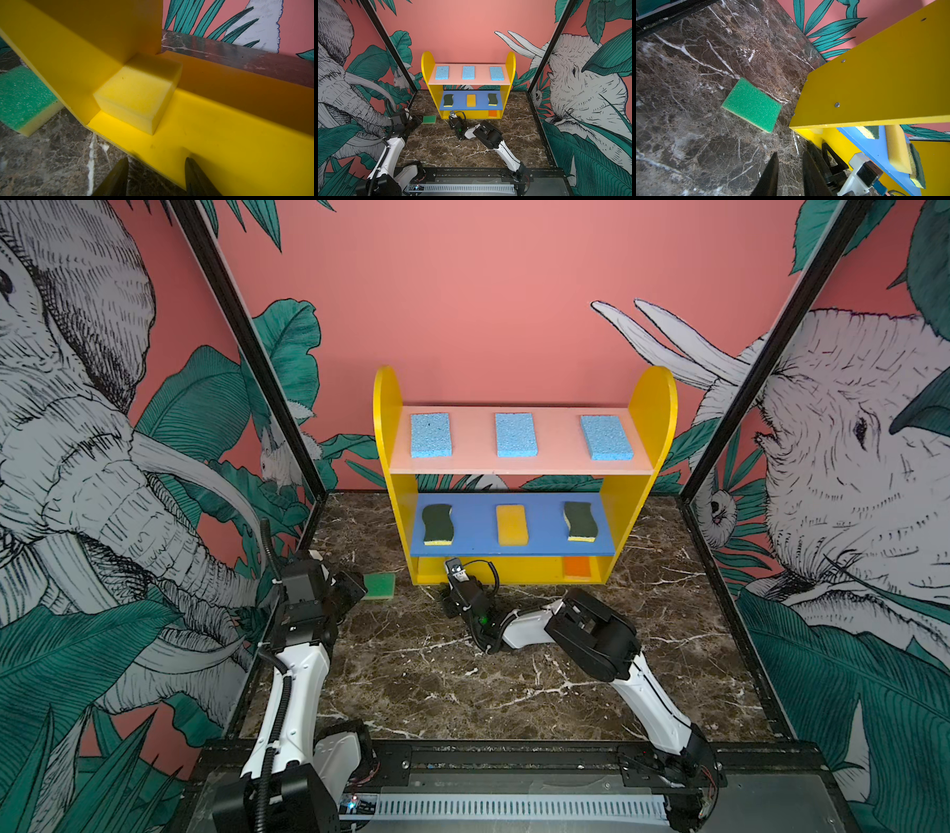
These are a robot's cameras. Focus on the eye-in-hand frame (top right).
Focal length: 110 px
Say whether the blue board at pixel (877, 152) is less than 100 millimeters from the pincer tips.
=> No
